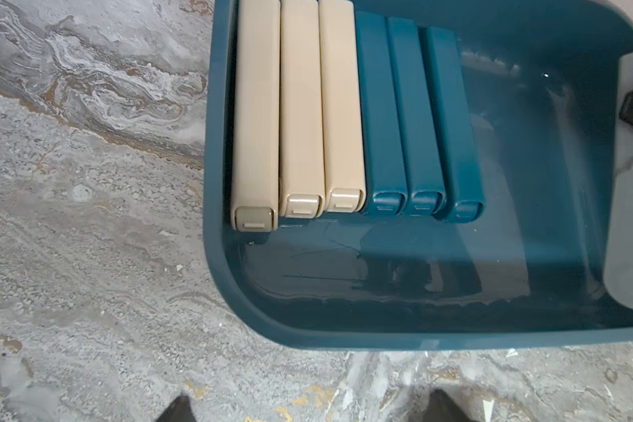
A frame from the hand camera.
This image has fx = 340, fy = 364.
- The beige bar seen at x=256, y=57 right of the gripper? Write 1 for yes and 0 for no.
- 0
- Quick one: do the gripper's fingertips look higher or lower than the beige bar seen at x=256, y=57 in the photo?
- Lower
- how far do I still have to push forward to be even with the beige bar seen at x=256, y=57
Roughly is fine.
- Approx. 16 cm
